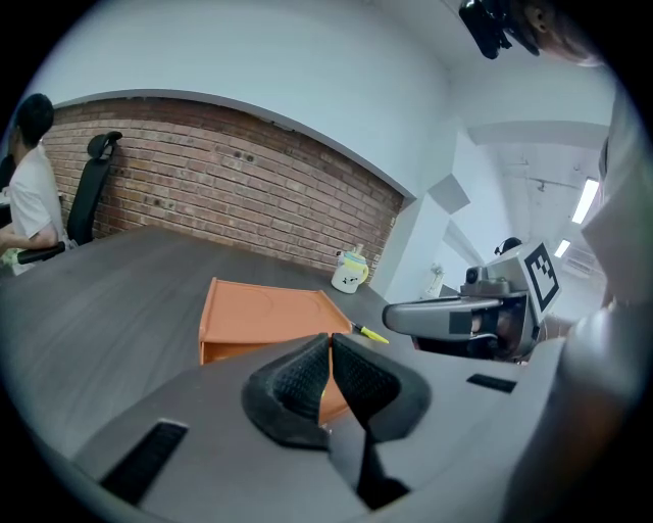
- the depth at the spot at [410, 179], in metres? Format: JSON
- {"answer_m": 0.897}
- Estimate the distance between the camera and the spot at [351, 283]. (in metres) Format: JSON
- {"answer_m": 0.624}
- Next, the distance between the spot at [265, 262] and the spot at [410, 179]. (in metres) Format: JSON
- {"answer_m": 1.034}
